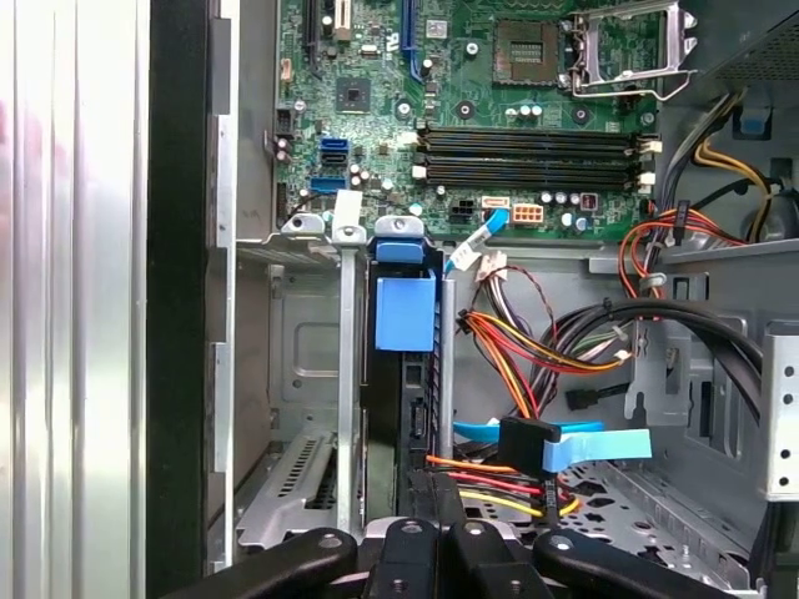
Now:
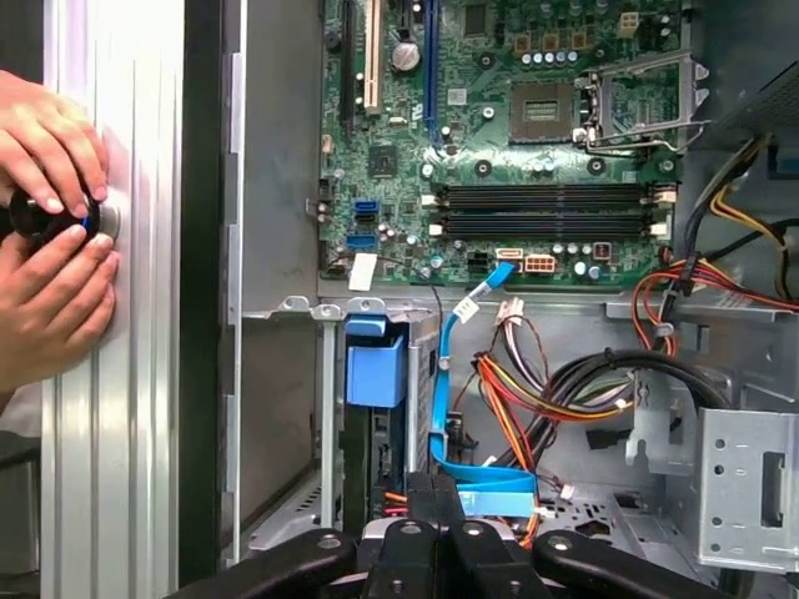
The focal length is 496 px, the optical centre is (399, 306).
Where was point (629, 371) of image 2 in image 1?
[617, 324]
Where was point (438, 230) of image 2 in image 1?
[422, 172]
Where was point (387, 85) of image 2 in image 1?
[358, 8]
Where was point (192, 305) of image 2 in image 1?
[167, 219]
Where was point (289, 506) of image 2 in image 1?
[268, 491]
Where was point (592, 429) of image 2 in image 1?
[573, 389]
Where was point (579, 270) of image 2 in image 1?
[566, 221]
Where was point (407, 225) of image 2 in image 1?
[381, 169]
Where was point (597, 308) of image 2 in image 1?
[577, 264]
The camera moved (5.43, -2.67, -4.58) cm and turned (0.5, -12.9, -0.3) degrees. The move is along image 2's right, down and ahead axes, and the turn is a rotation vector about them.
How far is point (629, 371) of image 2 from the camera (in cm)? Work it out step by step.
Match in image 1: (617, 324)
Lens distortion: small
Without the rotation = (617, 324) rotated by (-0.5, 12.9, 0.3) degrees = (768, 333)
Parallax in x = 768 - 629 = 139 px
Pixels from centre = 768 - 399 = 369 px
Depth = (focal length · move right - pixels from centre · move ahead) / parallax = (496 · 5.43 - 369 · (-4.58)) / 139 = (2693.28 - (-1690.02)) / 139 = 4383.3 / 139 = 31.5 cm
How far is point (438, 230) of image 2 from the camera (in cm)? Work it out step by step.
Match in image 1: (422, 172)
Lens distortion: small
Without the rotation = (422, 172) rotated by (-0.5, 12.9, 0.3) degrees = (538, 172)
Parallax in x = 538 - 438 = 100 px
Pixels from centre = 538 - 399 = 139 px
Depth = (focal length · move right - pixels from centre · move ahead) / parallax = (496 · 5.43 - 139 · (-4.58)) / 100 = (2693.28 - (-636.62)) / 100 = 3329.9 / 100 = 33.3 cm
